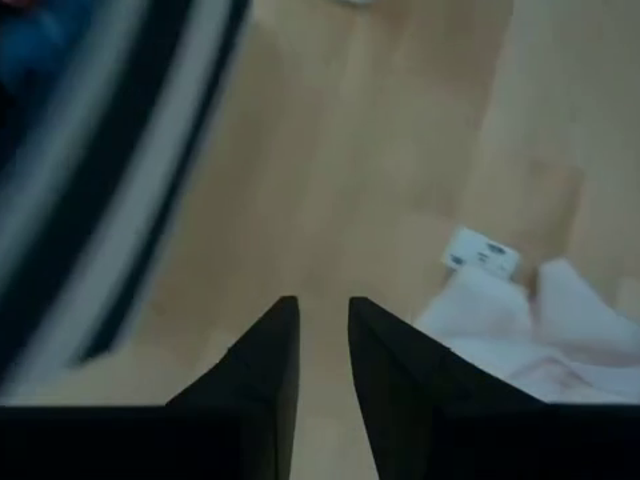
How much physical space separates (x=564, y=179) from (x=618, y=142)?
0.177ft

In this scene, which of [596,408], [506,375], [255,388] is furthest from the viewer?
[506,375]

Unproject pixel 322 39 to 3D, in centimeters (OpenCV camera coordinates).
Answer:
(0.1, -18.9, 40.9)

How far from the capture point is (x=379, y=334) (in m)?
0.09

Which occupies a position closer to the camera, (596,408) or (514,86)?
(596,408)

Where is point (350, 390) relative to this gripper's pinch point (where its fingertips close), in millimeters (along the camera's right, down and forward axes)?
(23, 103, 245)

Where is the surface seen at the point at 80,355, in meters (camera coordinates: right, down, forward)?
(-0.160, 0.077, 0.275)

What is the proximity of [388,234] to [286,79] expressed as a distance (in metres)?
0.17

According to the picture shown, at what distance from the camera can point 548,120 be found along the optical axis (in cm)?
38.4

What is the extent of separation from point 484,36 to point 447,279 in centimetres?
22.3

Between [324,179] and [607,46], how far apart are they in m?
0.27

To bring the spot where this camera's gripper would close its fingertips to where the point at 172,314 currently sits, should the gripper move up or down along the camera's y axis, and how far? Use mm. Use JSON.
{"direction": "down", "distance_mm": 45}

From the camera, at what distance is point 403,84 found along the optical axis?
1.304 feet

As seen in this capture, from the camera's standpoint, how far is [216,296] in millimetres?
374

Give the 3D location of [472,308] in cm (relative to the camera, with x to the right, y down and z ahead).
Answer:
(12.2, 5.5, 35.6)

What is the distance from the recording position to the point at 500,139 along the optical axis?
1.259 feet

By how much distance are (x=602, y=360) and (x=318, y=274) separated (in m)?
0.23

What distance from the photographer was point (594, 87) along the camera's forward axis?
386 millimetres

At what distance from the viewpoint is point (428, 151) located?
0.39 meters

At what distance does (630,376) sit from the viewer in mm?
346

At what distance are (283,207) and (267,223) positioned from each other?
2.0 centimetres

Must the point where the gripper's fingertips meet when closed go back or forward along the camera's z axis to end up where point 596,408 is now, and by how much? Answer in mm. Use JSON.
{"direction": "back", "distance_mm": 72}

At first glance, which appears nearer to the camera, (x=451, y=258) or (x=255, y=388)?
(x=255, y=388)

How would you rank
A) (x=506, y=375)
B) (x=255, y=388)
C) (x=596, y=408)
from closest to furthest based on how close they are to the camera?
(x=596, y=408)
(x=255, y=388)
(x=506, y=375)

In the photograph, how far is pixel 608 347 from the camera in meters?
0.35

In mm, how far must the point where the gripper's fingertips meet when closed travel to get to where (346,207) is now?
276

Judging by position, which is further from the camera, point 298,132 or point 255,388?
point 298,132
